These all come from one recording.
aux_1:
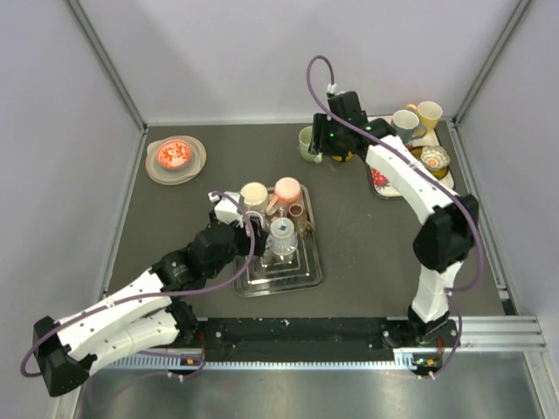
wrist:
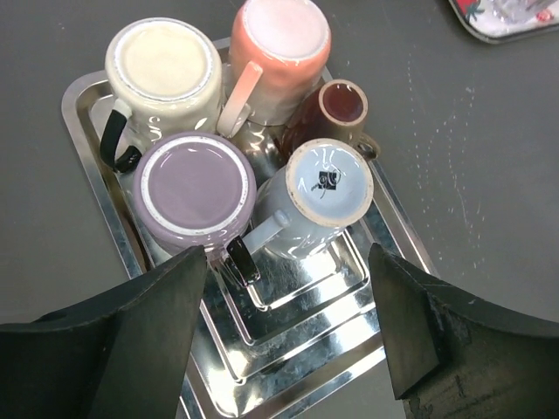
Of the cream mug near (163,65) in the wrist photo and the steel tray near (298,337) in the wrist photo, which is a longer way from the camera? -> The steel tray
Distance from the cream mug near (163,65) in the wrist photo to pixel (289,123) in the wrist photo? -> 12.9cm
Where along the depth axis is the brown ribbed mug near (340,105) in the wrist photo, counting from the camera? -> 26.9cm
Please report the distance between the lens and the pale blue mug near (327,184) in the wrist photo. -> 24.9cm
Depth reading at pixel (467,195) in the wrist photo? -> 38.2cm
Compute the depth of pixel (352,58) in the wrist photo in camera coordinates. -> 39.4cm
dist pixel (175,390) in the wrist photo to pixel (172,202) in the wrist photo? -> 13.5cm
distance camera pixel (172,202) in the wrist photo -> 22.3cm
